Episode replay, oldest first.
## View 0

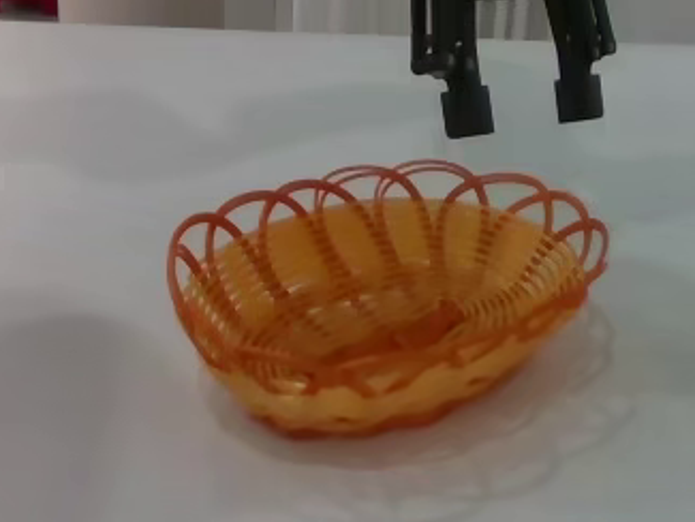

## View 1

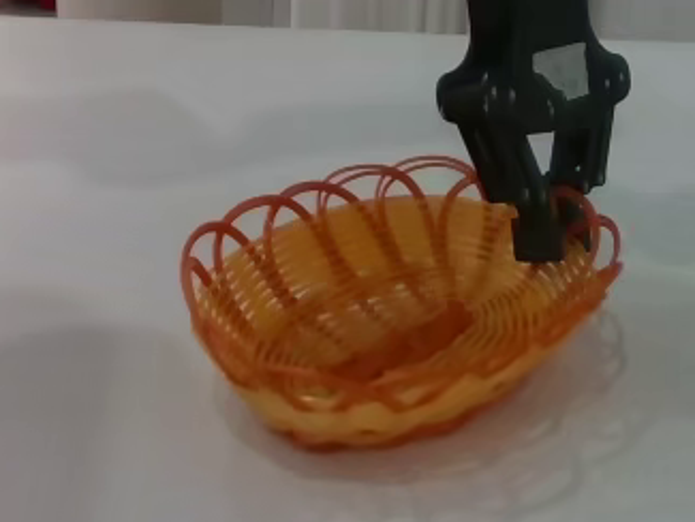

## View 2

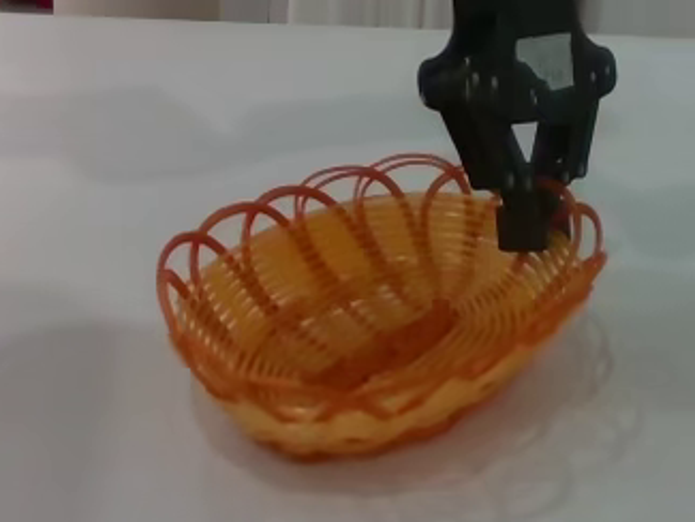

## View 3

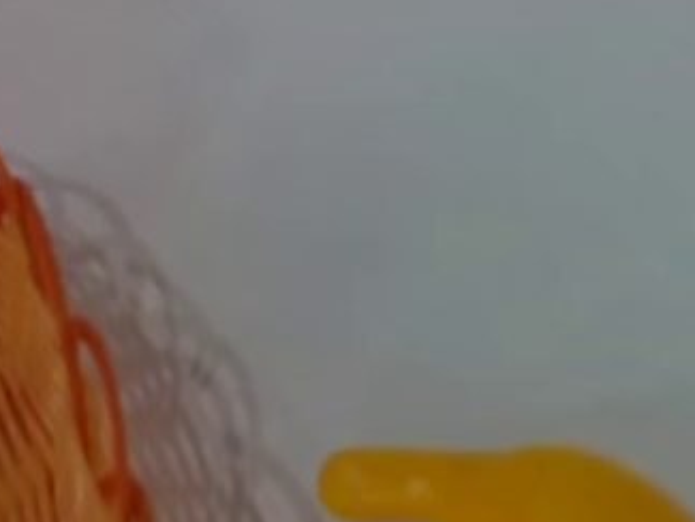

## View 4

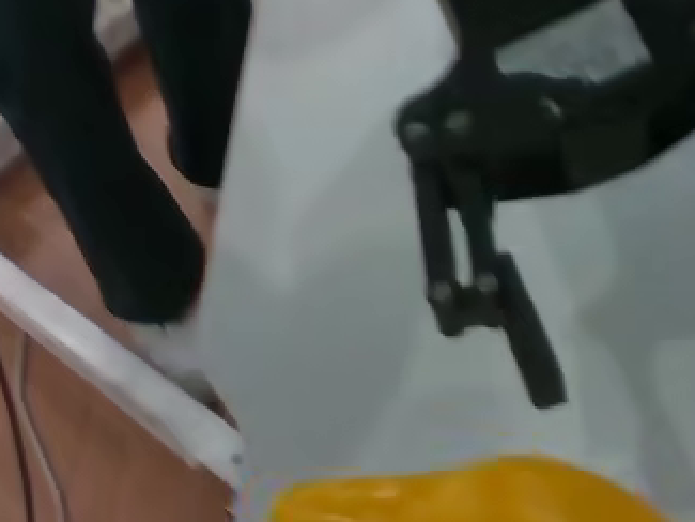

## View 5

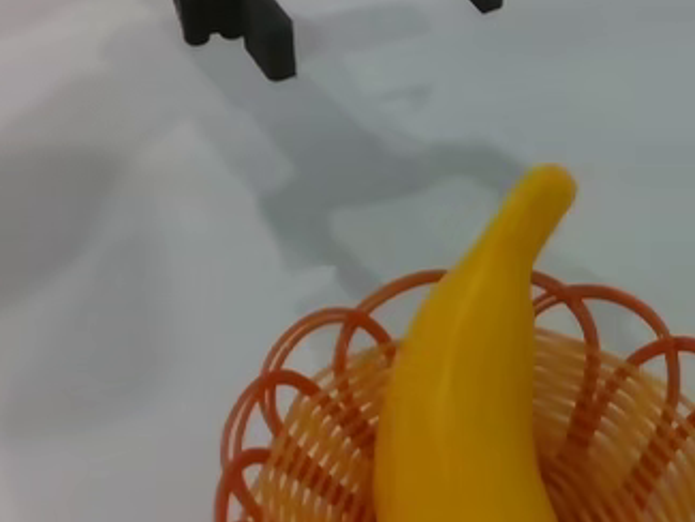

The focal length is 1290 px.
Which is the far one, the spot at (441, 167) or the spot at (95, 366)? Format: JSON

{"answer": "spot at (441, 167)"}

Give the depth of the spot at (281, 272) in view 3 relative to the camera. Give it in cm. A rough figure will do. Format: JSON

{"answer_cm": 28}

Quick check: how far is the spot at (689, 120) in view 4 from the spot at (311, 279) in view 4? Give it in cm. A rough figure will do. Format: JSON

{"answer_cm": 19}

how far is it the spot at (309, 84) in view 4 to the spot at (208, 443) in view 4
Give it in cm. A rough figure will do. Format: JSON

{"answer_cm": 87}

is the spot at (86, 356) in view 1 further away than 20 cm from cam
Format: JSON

{"answer": true}

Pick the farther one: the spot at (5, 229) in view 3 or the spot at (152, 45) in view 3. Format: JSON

{"answer": "spot at (152, 45) in view 3"}

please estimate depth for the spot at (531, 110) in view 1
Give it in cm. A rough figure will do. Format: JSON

{"answer_cm": 45}

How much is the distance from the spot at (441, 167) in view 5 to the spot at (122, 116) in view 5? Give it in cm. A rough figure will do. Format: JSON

{"answer_cm": 15}

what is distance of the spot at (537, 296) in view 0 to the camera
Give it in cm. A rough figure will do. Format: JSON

{"answer_cm": 48}

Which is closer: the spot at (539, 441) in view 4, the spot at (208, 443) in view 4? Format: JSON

{"answer": "spot at (539, 441) in view 4"}

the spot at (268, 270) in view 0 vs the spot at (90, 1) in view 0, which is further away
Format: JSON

{"answer": "spot at (90, 1) in view 0"}

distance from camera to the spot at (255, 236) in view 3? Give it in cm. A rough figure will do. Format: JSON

{"answer_cm": 28}

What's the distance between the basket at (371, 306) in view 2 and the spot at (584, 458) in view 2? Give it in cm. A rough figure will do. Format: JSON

{"answer_cm": 12}

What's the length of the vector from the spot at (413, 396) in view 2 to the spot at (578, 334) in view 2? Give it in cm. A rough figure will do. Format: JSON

{"answer_cm": 12}

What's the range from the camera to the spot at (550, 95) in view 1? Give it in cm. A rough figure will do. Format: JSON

{"answer_cm": 46}

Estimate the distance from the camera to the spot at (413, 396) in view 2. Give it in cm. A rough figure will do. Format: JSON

{"answer_cm": 42}

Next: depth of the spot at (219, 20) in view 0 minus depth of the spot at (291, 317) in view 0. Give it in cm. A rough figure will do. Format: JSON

{"answer_cm": 215}

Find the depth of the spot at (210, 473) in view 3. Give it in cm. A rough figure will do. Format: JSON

{"answer_cm": 26}

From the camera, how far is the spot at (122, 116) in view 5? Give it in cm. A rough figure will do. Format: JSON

{"answer_cm": 57}

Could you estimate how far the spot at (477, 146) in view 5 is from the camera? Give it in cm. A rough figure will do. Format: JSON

{"answer_cm": 53}

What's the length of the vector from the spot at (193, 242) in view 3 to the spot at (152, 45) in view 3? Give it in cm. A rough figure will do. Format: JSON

{"answer_cm": 6}

